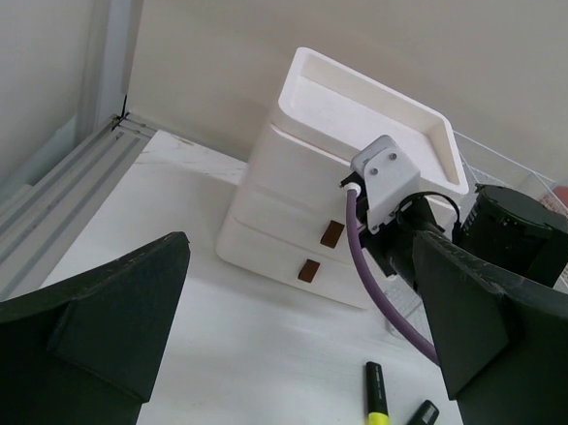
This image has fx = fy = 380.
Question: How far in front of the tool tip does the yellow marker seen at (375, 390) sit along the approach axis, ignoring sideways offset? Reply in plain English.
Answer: 3.2 cm ahead.

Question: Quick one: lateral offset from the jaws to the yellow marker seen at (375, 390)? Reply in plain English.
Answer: Around 8.8 cm to the right.

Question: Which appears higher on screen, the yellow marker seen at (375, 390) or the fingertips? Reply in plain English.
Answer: In the picture, the fingertips appear higher than the yellow marker seen at (375, 390).

